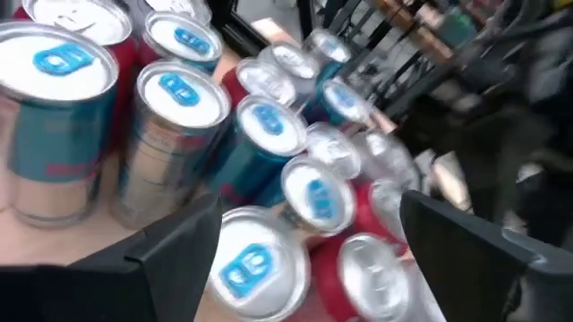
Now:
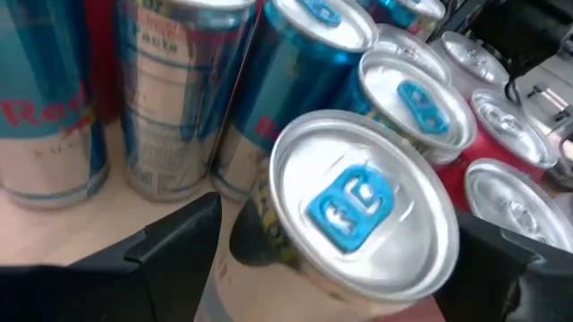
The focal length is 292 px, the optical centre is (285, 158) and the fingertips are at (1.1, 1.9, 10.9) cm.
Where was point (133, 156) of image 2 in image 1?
[122, 196]
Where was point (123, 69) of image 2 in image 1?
[129, 146]
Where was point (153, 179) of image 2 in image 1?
[134, 213]
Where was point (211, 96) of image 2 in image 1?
[187, 167]
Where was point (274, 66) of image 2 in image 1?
[232, 156]
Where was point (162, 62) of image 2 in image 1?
[158, 149]
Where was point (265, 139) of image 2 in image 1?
[223, 196]
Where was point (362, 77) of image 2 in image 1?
[284, 178]
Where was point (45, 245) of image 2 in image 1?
[40, 253]
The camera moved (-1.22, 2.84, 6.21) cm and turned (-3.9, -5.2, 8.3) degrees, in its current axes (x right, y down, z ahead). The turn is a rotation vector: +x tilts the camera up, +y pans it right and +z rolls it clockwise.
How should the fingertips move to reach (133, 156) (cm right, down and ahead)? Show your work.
Same point in image 1: (122, 196)
Lens distortion: small
With the camera's turn undone = (122, 196) rotated by (3.9, 5.2, -8.3) degrees = (162, 195)
Parallax in y = 195 - 156 = 39 px
Pixels from centre = 195 - 158 = 37 px
Depth = (focal length · move down - pixels from centre · move ahead) / parallax = (292 · 2.84 - 37 · 6.21) / 39 = (829.28 - 229.77) / 39 = 599.51 / 39 = 15.4 cm
Right of the camera = (x - centre x) · depth / focal length = (133 - 285) · 15.4 / 292 = -8.0 cm
Down from the camera = (y - centre y) · depth / focal length = (156 - 158) · 15.4 / 292 = -0.1 cm
From the fingertips = (right, down, depth) - fingertips = (-8.0, -0.1, 15.4) - (1.1, 1.9, 10.9) = (-9.1, -2.0, 4.5) cm
Is that point where the fingertips would close? no
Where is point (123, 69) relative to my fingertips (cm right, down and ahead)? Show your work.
Same point in image 1: (129, 146)
Lens distortion: small
With the camera's turn undone = (129, 146) rotated by (3.9, 5.2, -8.3) degrees = (160, 147)
Parallax in y = 147 - 69 = 78 px
Pixels from centre = 147 - 158 = -11 px
Depth = (focal length · move down - pixels from centre · move ahead) / parallax = (292 · 2.84 - (-11) · 6.21) / 78 = (829.28 - (-68.31)) / 78 = 897.59 / 78 = 11.5 cm
Right of the camera ≈ -6.5 cm
Down from the camera ≈ -3.6 cm
From the fingertips = (right, down, depth) - fingertips = (-6.5, -3.6, 11.5) - (1.1, 1.9, 10.9) = (-7.6, -5.5, 0.6) cm
Is that point where the fingertips would close? no
